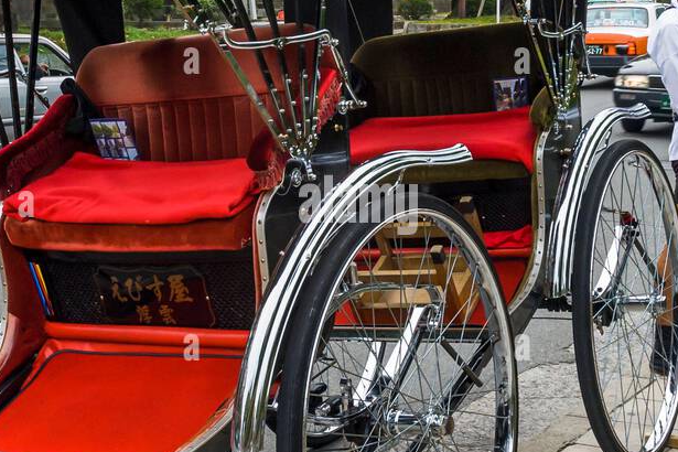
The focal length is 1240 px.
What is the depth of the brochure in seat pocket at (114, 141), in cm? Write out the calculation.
Opposite edges: (91, 120), (137, 159)
Physical size ≈ 20.2 cm
Size in the image = √((137 - 91)² + (159 - 120)²) = 60 px
Depth = focal length · physical size / size in the image = 1240 · 20.2 / 60 = 417.5 cm
